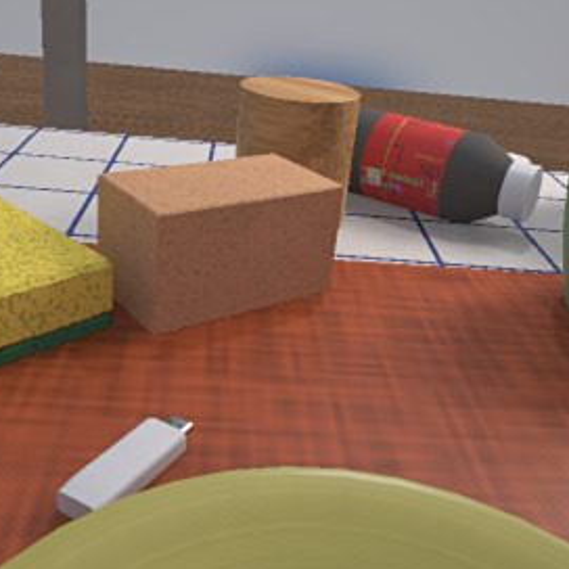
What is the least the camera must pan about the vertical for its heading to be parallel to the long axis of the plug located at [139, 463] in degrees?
26
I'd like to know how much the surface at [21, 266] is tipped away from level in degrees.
0
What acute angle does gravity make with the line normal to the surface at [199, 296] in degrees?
90
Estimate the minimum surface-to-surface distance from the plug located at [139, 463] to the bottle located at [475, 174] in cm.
22.4
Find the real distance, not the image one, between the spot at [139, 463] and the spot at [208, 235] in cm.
9.5
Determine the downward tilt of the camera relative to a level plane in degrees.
25
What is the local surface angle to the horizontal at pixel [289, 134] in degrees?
90
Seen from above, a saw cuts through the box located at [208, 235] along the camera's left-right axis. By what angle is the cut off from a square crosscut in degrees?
50
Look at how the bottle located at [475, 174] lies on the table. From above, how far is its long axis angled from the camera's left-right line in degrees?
32
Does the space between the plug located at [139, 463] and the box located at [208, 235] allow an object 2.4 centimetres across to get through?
yes
